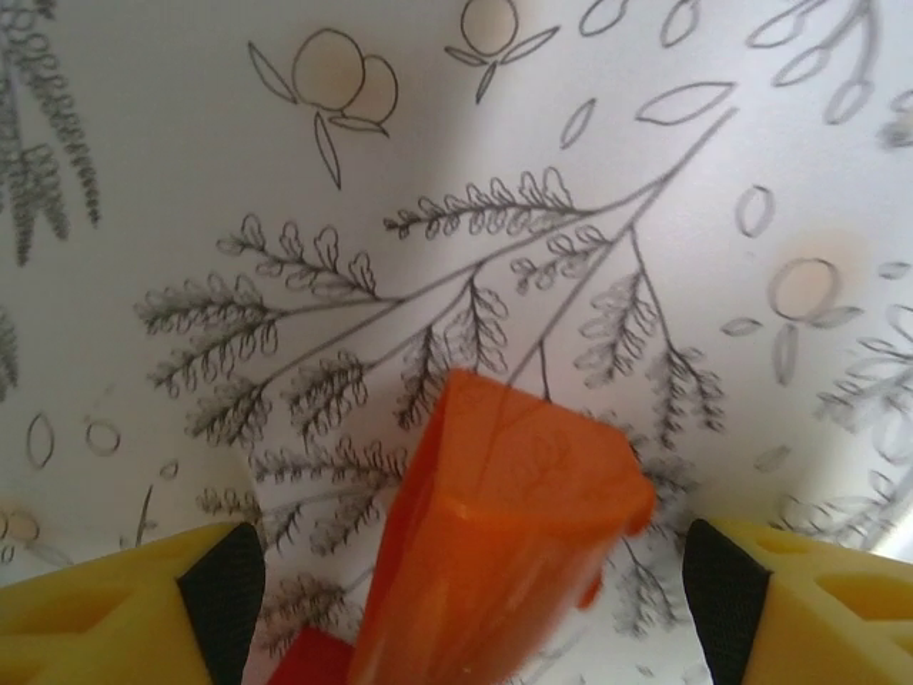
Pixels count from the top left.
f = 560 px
Question: Scanning sideways across the image, starting from which edge, left or right, would the red lego seen at (307, 660) turn up sooner?
Answer: left

Question: Using only one horizontal arrow key, which one, right or left, walks a crosshair from the orange lego seen at (501, 543) onto the red lego seen at (307, 660)?
Answer: left

Question: If a loop walks image rows from top to bottom, which of the red lego seen at (307, 660) or the orange lego seen at (501, 543) does it hit first?
Answer: the orange lego

